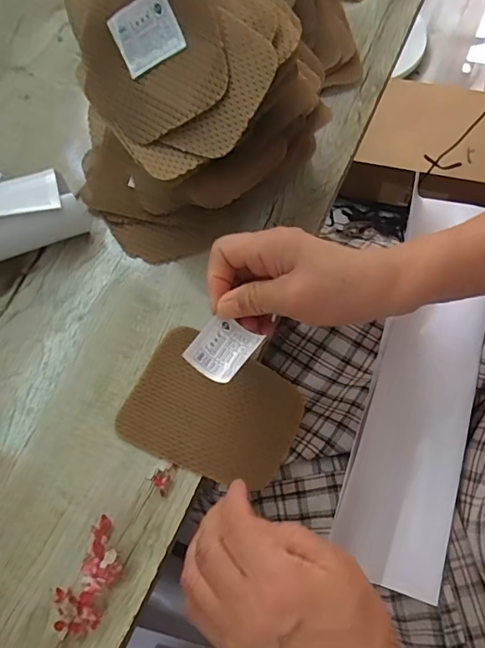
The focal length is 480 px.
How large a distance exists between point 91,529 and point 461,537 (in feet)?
0.860

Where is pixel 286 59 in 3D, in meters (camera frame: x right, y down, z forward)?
(0.031, -0.179, 0.326)

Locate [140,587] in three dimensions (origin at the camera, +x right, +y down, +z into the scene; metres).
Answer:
(-0.067, 0.178, 0.325)

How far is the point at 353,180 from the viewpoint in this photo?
3.327 ft

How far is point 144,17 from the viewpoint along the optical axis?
0.336 metres

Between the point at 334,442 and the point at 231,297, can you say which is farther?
the point at 334,442

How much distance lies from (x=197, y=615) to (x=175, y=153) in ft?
0.944

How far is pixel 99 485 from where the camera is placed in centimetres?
35.7

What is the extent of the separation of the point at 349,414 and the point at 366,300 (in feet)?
0.401

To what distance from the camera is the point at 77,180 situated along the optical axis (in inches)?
19.01

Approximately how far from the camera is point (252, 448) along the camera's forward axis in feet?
1.162

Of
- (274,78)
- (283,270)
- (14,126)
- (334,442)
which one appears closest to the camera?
(283,270)

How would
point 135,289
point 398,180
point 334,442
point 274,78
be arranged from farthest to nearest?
point 398,180
point 135,289
point 334,442
point 274,78

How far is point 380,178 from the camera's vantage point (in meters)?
0.993

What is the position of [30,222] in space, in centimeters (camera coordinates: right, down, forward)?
(-17.1, -8.3, 41.5)

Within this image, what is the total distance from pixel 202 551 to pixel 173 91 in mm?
293

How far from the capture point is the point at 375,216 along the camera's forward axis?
1.039 meters

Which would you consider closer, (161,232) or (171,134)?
(171,134)

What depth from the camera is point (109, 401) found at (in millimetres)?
381

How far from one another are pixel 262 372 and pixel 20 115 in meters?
0.376

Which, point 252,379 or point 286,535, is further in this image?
point 252,379

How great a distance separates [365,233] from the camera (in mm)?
1027

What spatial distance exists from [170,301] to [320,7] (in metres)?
0.338
